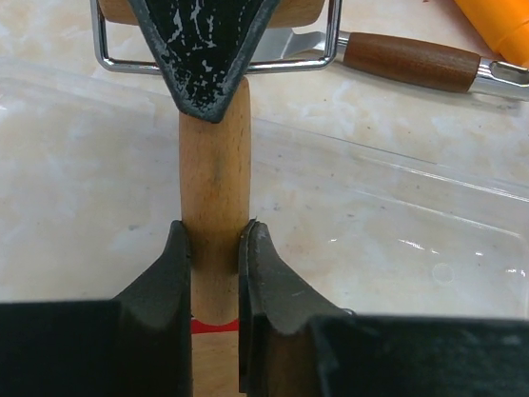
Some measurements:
Query: To have a horizontal scan of the image reach the brown-handled spatula @ <415, 62> only after the wooden rolling pin @ <213, 145>, should it begin at the right or left edge?
Result: Left.
Query: Suppose someone exchanges the positions of the wooden rolling pin @ <213, 145> and the brown-handled spatula @ <415, 62>; where would the wooden rolling pin @ <213, 145> sit relative to the brown-handled spatula @ <415, 62> in the photo, left or right?
Result: Right.
Query: Suppose a depth sensor read the brown-handled spatula @ <415, 62> as exactly as far away as the wooden rolling pin @ <213, 145>, and the reading for the wooden rolling pin @ <213, 145> was accurate. Was the reading for the brown-handled spatula @ <415, 62> too low or too high?
Result: Too low.
Query: Sorting by position in the frame with the lowest in the image listed first, which of the wooden rolling pin @ <213, 145> or the brown-handled spatula @ <415, 62> comes first?
Result: The wooden rolling pin.
